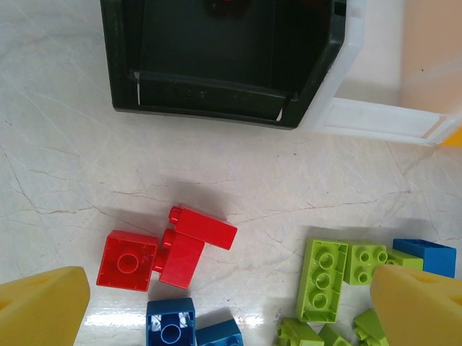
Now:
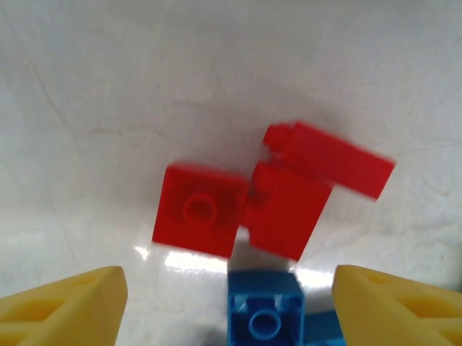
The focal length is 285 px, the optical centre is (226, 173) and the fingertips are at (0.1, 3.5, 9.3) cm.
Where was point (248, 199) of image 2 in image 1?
[158, 253]
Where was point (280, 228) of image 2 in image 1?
[176, 270]
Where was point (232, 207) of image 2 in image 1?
[148, 259]
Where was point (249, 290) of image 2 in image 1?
[161, 310]
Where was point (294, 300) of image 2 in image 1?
[189, 313]
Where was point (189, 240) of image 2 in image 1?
[121, 281]
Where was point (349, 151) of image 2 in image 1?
[211, 222]
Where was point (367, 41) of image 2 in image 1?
[228, 157]
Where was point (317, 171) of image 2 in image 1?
[195, 235]
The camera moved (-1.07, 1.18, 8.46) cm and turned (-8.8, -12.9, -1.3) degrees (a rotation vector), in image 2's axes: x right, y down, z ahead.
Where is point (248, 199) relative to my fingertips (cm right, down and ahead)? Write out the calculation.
Match in image 1: (158, 253)
Lens distortion: small
Corrected for the turn = (158, 253) rotated by (8.8, 12.9, 1.3) degrees = (223, 205)
Disparity in x = 223 - 248 = -25 px
Pixels from centre = 223 - 226 = -3 px
Depth = (focal length × move right - pixels from centre × move ahead) / disparity = (285 × (-1.07) - (-3) × 8.46) / (-25) = (-304.95 - (-25.38)) / (-25) = -279.57 / (-25) = 11.2 cm
Right of the camera = (x - centre x) × depth / focal length = (248 - 226) × 11.2 / 285 = 0.9 cm
Down from the camera = (y - centre y) × depth / focal length = (199 - 173) × 11.2 / 285 = 1.0 cm
From the fingertips = (right, down, depth) - fingertips = (0.9, 1.0, 11.2) - (0.1, 3.5, 9.3) = (0.8, -2.5, 1.9) cm
Would closing now pinch that exact spot? no
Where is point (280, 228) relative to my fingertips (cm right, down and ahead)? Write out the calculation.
Match in image 1: (176, 270)
Lens distortion: small
Corrected for the turn = (176, 270) rotated by (8.8, 12.9, 1.3) degrees = (240, 222)
Disparity in x = 240 - 280 = -40 px
Pixels from centre = 240 - 226 = 14 px
Depth = (focal length × move right - pixels from centre × move ahead) / disparity = (285 × (-1.07) - 14 × 8.46) / (-40) = (-304.95 - 118.44) / (-40) = -423.39 / (-40) = 10.6 cm
Right of the camera = (x - centre x) × depth / focal length = (280 - 226) × 10.6 / 285 = 2.0 cm
Down from the camera = (y - centre y) × depth / focal length = (228 - 173) × 10.6 / 285 = 2.0 cm
From the fingertips = (right, down, depth) - fingertips = (2.0, 2.0, 10.6) - (0.1, 3.5, 9.3) = (1.9, -1.5, 1.3) cm
Would closing now pinch that exact spot? no
